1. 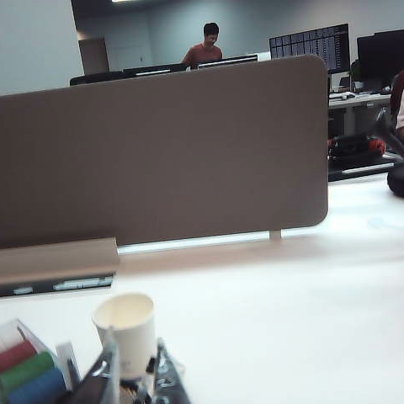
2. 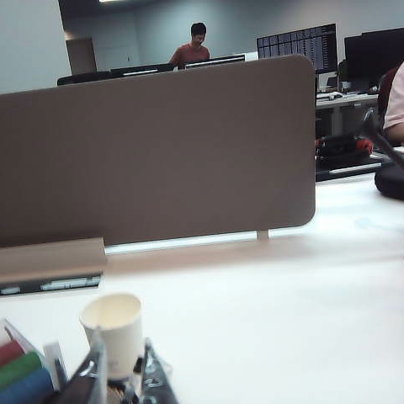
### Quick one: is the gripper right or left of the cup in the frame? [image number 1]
right

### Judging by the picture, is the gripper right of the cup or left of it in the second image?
right

